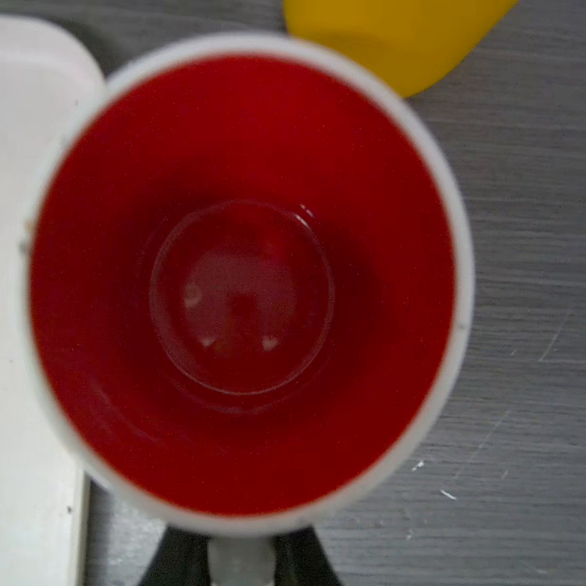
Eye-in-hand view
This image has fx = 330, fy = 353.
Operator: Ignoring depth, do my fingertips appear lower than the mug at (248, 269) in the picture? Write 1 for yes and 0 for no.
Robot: 1
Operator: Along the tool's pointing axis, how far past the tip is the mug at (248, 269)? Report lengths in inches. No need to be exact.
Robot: roughly 2 in
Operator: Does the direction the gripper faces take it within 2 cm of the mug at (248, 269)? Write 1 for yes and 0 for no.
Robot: 0
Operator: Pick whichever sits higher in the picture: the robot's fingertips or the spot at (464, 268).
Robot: the spot at (464, 268)
